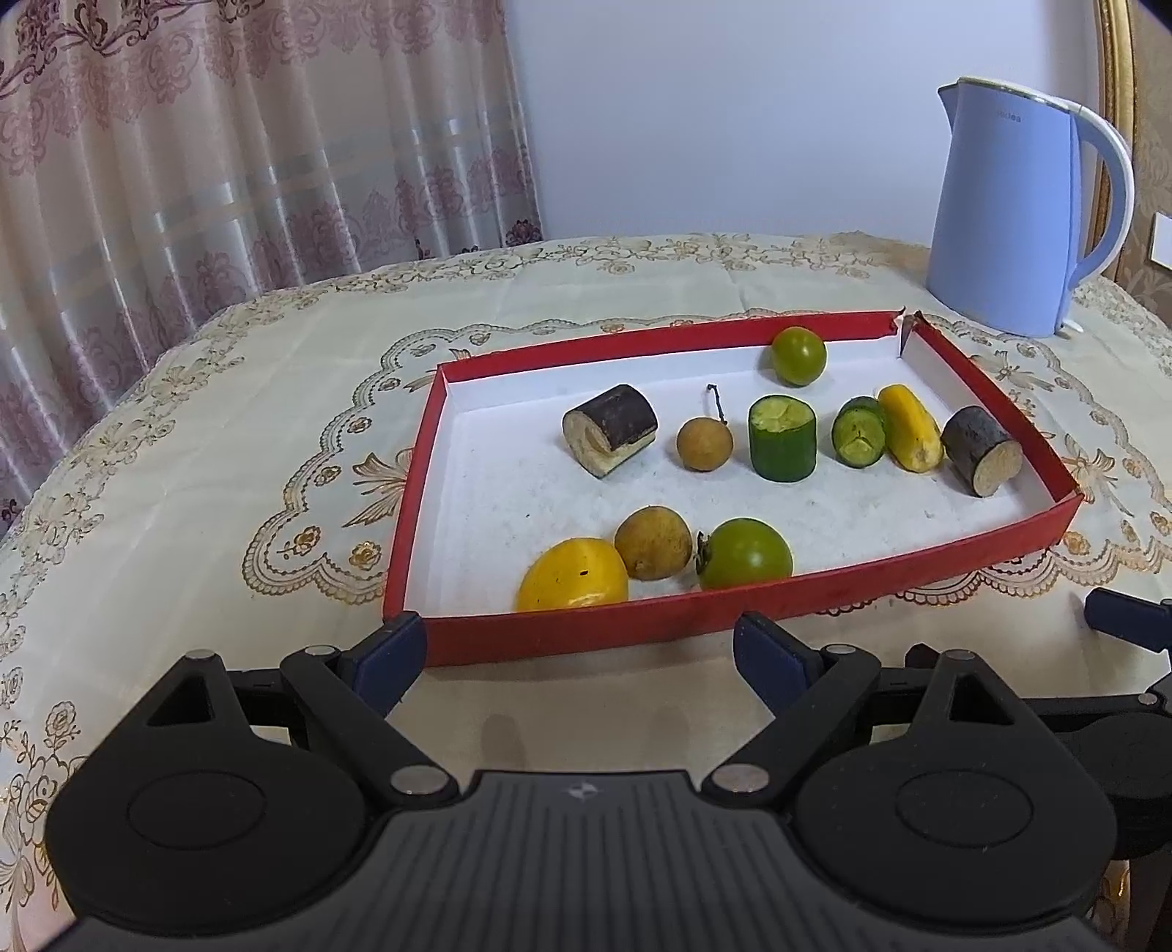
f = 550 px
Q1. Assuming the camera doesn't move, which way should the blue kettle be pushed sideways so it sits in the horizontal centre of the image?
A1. Left.

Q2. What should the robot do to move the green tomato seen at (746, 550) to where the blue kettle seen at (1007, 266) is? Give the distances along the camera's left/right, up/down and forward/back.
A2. Right: 31.6 cm / up: 21.8 cm / forward: 15.4 cm.

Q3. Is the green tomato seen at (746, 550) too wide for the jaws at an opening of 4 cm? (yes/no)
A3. No.

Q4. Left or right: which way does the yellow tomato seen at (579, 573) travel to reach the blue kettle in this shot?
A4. Right.

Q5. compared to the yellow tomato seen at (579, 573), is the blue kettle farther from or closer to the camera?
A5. Farther.

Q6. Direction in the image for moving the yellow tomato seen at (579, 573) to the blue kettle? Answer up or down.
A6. Up.

